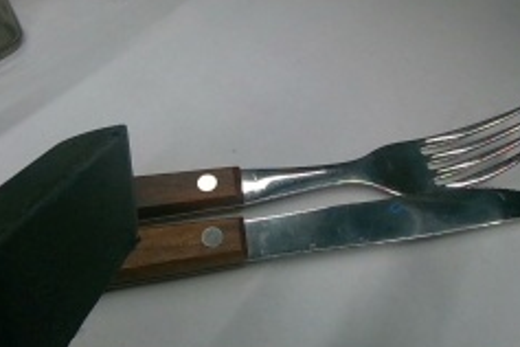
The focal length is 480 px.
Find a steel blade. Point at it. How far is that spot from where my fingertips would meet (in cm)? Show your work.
Where the fingertips would meet: pixel (352, 144), depth: about 11.4 cm
Steel blade: pixel (398, 218), depth: about 15.0 cm
Ahead = object depth - fingertip depth = 15.0 - 11.4 = 3.6 cm
Right of the fingertips: about 1.7 cm
Down from the fingertips: about 2.6 cm
Total distance = sqrt(ahead^2 + right^2 + down^2) = sqrt(3.6^2 + 1.7^2 + 2.6^2) = 4.8 cm
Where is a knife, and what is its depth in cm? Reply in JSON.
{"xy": [187, 249], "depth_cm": 13.1}
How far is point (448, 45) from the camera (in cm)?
21.5
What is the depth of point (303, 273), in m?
0.140
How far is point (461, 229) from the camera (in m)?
0.152
